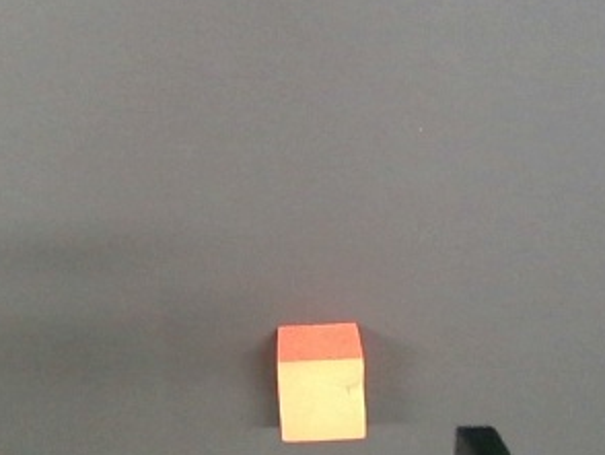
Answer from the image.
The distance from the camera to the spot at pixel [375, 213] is 59.4 centimetres.
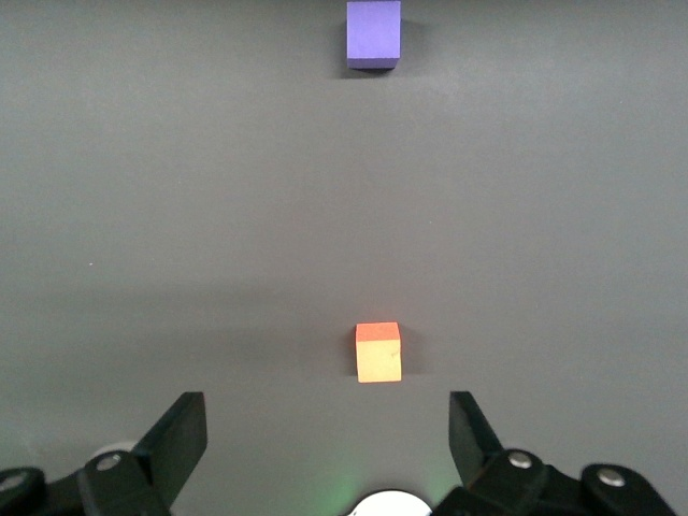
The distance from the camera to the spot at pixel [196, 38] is 53.3 centimetres.
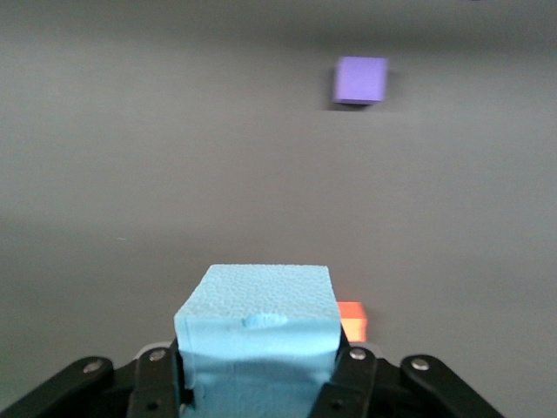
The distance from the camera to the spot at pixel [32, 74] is 56.8 centimetres.
